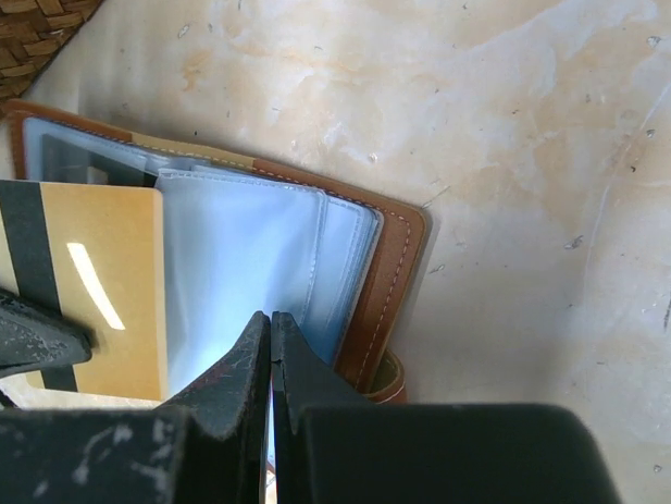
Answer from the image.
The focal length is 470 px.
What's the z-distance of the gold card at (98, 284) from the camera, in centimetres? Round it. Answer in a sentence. The gold card at (98, 284) sits 15 centimetres from the camera.
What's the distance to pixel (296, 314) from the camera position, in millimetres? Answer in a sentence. The camera sees pixel (296, 314) at a depth of 144 millimetres.
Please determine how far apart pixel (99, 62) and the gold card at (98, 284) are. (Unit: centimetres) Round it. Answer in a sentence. From pixel (99, 62) to the gold card at (98, 284) it is 10 centimetres.
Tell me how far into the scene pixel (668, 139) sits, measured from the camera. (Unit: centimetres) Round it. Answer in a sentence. The depth of pixel (668, 139) is 10 centimetres.
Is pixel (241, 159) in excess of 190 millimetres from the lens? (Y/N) N
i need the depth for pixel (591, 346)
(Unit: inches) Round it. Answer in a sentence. Relative to the camera, pixel (591, 346) sits at a depth of 5 inches.
